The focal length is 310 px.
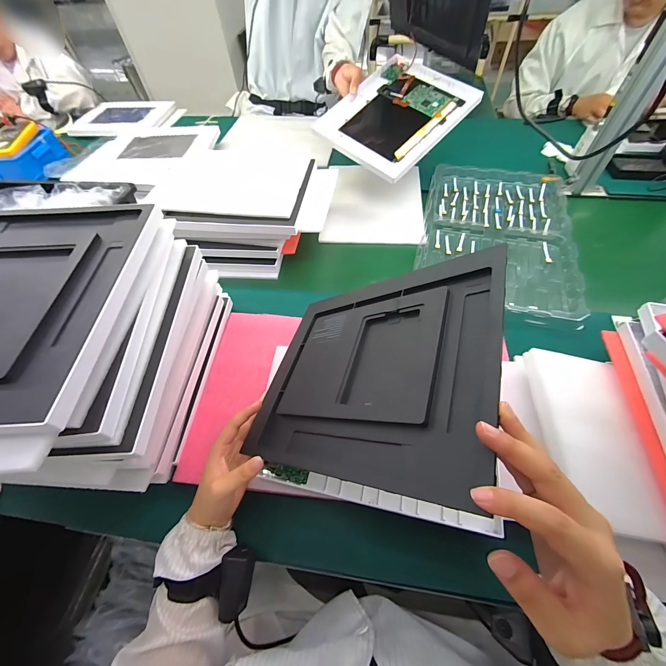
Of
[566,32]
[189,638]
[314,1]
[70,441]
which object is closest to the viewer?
[70,441]

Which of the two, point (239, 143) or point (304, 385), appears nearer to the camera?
point (304, 385)

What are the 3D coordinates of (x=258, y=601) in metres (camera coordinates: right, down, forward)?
(-0.126, 0.453, 0.520)

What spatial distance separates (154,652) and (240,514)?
138 millimetres

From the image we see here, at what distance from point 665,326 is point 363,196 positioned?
25.15 inches

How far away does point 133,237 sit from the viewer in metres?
0.375

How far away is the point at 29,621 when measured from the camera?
901 millimetres

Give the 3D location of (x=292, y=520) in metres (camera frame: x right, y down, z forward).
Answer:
(-0.054, 0.249, 0.408)

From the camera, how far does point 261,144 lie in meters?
0.994

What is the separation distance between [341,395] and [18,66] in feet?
5.561

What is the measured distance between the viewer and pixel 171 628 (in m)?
0.317

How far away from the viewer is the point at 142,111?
1133mm

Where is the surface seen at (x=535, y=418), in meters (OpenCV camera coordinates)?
(0.276, 0.116, 0.419)

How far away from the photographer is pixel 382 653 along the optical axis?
27.5cm

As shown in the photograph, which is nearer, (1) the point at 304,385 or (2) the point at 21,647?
(1) the point at 304,385

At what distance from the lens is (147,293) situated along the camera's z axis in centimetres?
38.2

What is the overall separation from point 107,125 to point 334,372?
4.287 feet

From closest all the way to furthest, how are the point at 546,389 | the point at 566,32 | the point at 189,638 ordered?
the point at 189,638
the point at 546,389
the point at 566,32

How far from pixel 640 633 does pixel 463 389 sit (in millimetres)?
180

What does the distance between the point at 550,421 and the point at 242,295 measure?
0.566 meters

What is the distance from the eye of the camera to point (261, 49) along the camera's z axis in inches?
36.65

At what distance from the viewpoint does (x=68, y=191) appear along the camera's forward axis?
26.37 inches

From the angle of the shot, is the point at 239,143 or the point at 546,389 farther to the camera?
the point at 239,143
